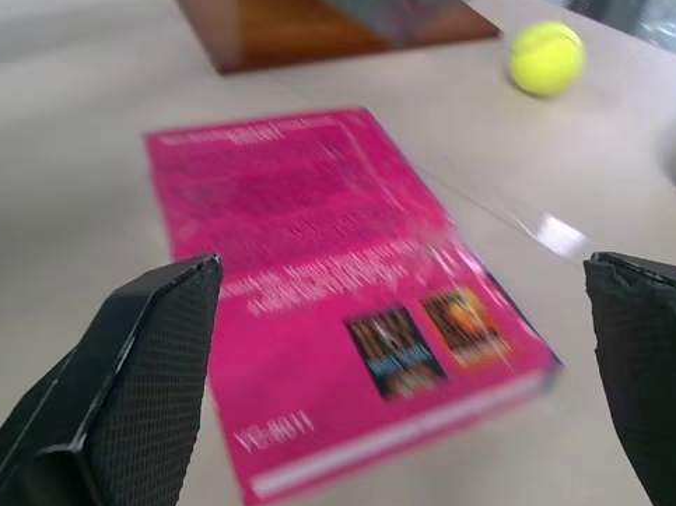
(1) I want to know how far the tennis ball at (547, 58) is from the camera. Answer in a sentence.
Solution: It's 431 mm away.
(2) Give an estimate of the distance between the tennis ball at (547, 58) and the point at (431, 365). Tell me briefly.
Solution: Somewhere around 306 mm.
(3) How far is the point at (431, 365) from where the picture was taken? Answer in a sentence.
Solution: It's about 246 mm away.
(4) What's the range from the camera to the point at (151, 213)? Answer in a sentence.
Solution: Its depth is about 333 mm.
